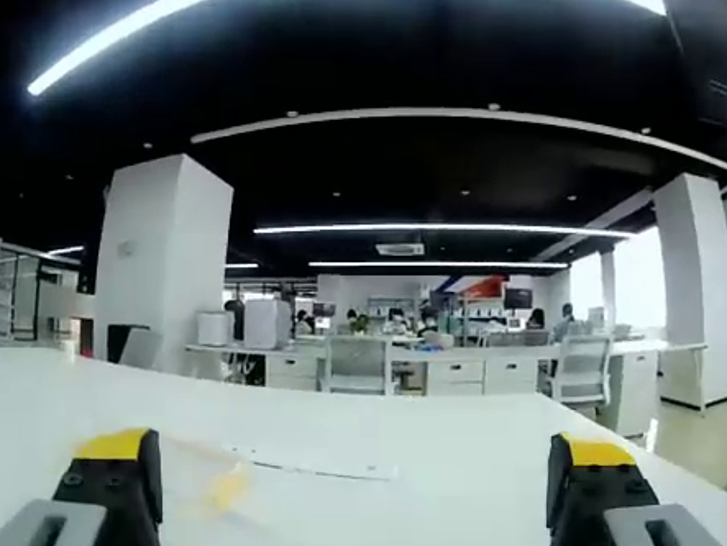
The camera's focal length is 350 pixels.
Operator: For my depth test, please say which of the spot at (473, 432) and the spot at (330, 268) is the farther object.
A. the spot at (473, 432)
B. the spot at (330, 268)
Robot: B
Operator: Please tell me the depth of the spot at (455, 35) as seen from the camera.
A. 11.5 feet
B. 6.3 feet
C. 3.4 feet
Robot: B
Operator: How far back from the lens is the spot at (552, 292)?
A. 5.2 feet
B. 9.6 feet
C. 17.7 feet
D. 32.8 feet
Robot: C
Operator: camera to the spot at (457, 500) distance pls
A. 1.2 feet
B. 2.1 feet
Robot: A
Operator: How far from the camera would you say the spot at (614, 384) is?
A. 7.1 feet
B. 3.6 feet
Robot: A
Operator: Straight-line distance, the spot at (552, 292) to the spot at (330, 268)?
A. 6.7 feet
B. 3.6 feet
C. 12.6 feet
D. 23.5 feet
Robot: C
